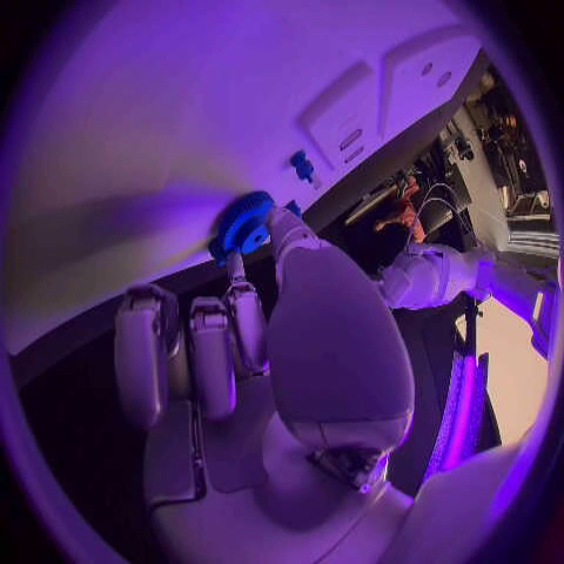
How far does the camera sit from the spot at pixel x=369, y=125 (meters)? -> 0.100 m
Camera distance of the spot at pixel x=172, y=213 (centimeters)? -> 8.3 cm
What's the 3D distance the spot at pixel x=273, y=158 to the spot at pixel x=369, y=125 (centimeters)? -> 9.4 cm
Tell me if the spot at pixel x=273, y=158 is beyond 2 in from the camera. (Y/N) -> Y
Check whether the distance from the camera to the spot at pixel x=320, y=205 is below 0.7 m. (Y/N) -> Y
